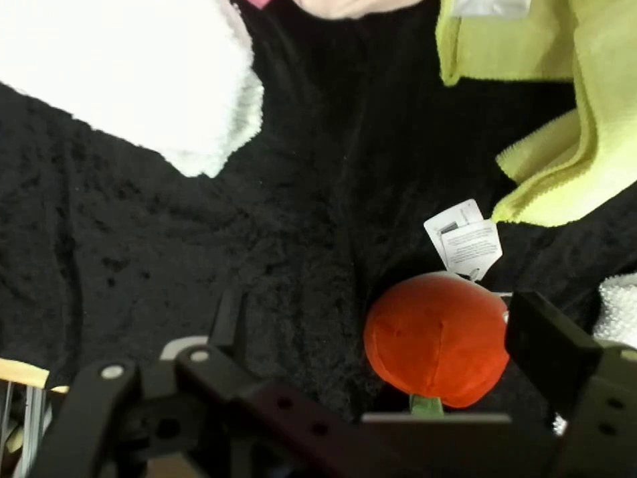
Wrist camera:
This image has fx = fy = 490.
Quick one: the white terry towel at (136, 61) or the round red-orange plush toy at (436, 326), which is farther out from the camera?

round red-orange plush toy

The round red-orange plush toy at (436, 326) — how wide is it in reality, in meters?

0.076

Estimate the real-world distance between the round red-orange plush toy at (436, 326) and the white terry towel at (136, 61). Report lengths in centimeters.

19.1

